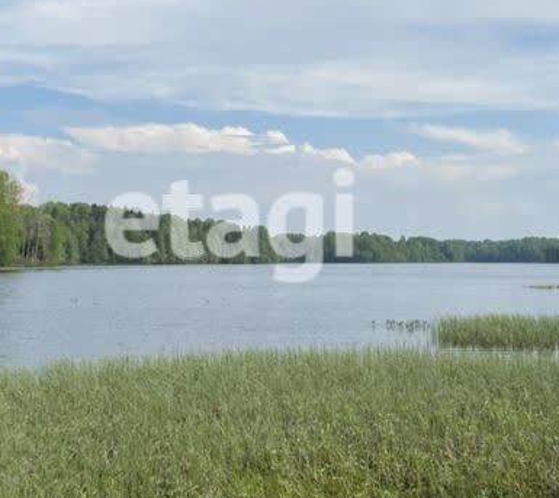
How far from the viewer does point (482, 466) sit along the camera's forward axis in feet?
35.6

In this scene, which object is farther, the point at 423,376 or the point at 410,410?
the point at 423,376

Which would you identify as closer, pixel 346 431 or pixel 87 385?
pixel 346 431

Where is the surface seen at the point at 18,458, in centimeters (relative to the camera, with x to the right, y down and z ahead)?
(-330, 264, 1187)

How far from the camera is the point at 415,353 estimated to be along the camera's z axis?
22.6 metres

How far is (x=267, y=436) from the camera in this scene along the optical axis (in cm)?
1299

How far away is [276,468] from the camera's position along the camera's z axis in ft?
36.5

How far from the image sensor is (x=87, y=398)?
16664mm

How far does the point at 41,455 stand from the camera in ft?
39.5

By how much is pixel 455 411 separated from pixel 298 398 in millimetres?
2855

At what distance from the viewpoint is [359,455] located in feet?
38.9

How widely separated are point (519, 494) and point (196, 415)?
608 centimetres

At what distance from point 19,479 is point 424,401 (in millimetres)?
7118

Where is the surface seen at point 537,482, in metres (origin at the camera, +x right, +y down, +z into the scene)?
(2.75, 2.49, 10.33)

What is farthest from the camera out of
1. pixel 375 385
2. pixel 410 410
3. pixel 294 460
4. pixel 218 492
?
pixel 375 385

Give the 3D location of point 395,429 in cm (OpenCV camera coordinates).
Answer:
(160, 249, 1328)

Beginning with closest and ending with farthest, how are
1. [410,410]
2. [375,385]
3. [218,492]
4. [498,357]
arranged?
[218,492]
[410,410]
[375,385]
[498,357]

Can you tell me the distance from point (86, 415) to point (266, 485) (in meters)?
5.42

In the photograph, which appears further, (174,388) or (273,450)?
(174,388)

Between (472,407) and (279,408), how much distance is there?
3033 millimetres

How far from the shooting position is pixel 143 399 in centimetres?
1626

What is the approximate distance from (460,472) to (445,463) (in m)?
0.20

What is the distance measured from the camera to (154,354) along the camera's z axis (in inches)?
1101
